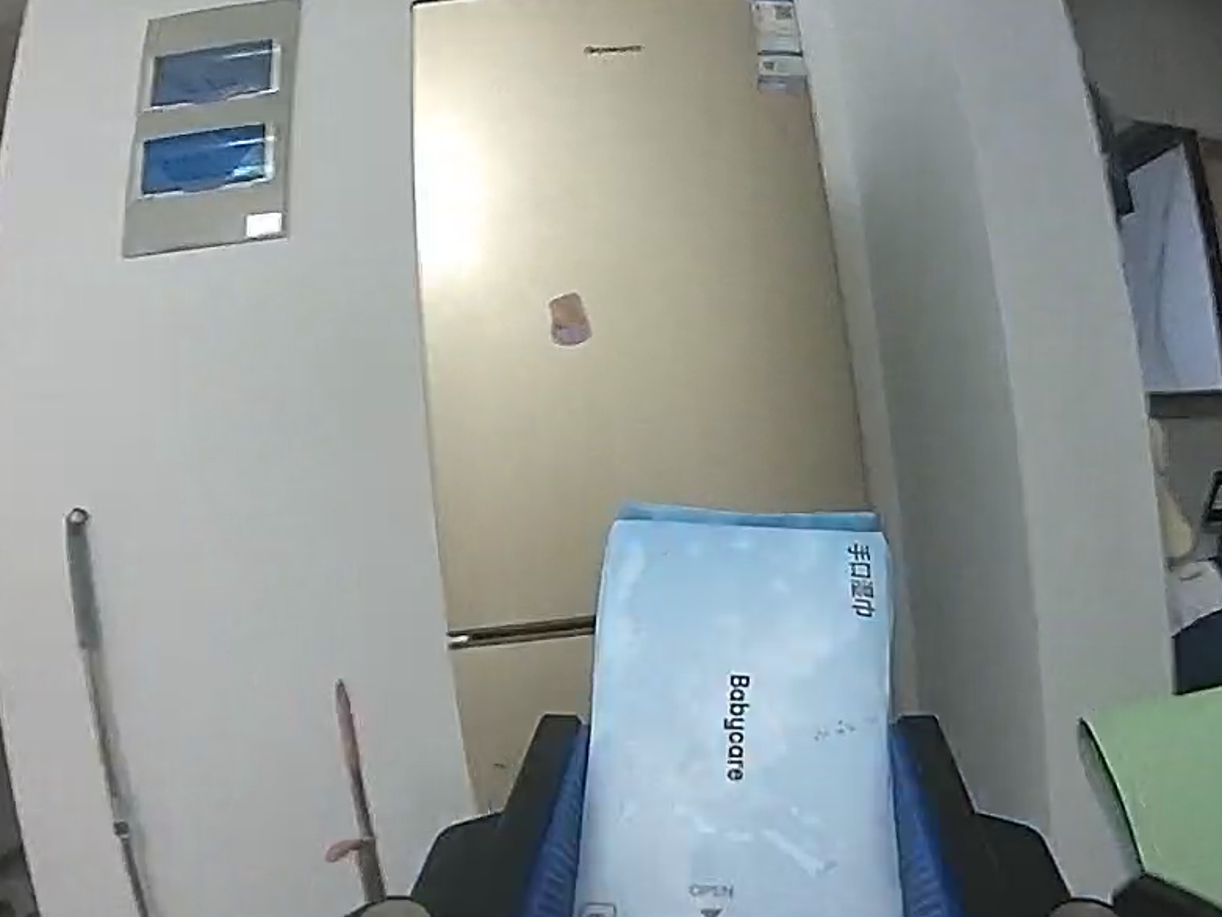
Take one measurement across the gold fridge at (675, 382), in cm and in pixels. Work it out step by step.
True size ≈ 51.3 cm
Edge pixels: (425, 405), (849, 367)
Apparent size = sqrt((849 - 425)^2 + (405 - 367)^2) = 426 px
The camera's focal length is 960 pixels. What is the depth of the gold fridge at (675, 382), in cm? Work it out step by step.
Depth = focal length * true size / apparent size = 960 * 51.3 / 426 = 115.6 cm
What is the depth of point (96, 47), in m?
1.441
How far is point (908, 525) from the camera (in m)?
1.716
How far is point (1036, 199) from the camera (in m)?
1.358
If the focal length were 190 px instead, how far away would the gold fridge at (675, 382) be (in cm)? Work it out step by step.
Depth = focal length * true size / apparent size = 190 * 51.3 / 426 = 22.9 cm
